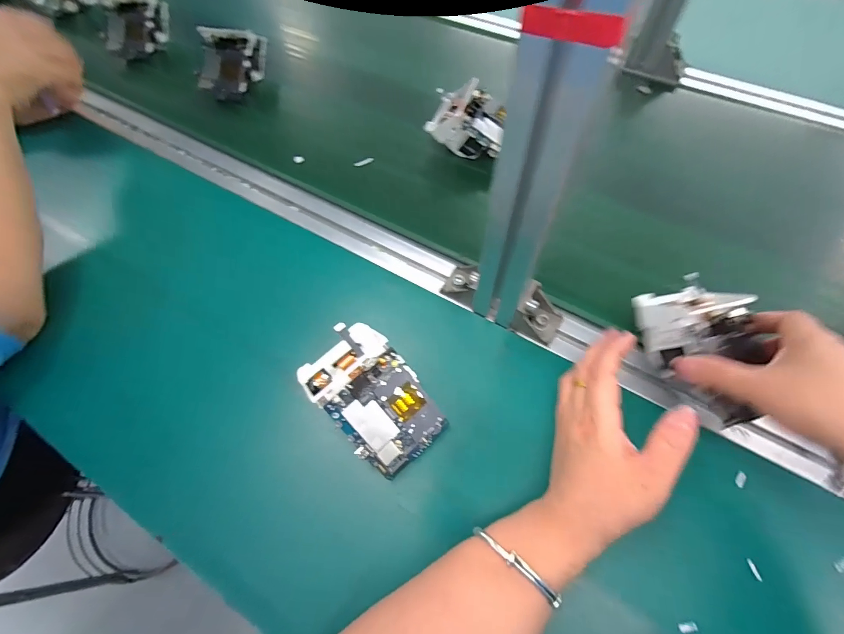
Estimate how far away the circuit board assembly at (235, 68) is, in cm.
52.7
